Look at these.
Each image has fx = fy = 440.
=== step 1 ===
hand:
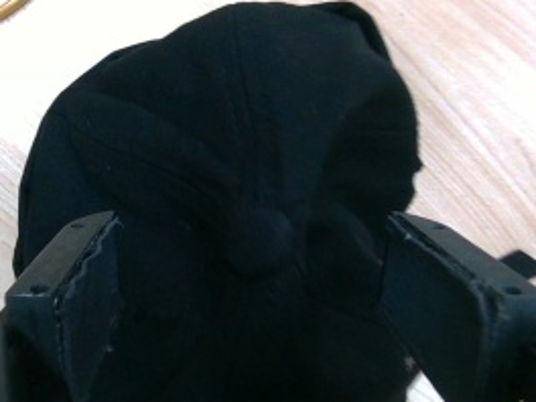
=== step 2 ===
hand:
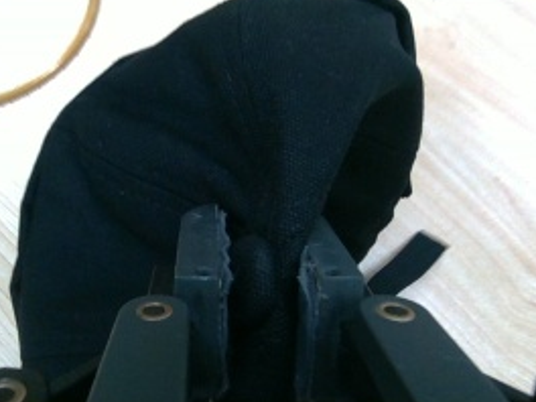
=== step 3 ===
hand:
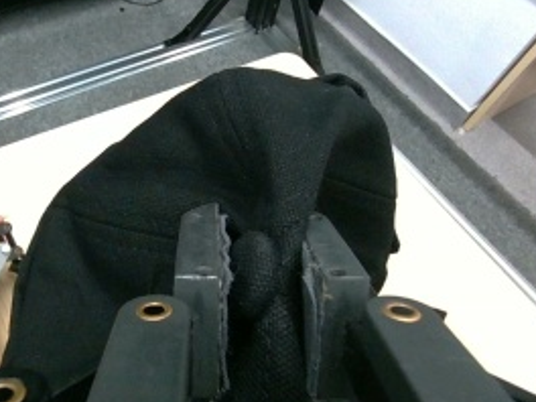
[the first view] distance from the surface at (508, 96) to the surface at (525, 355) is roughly 8.6 inches
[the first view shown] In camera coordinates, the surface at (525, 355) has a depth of 2.7 inches.
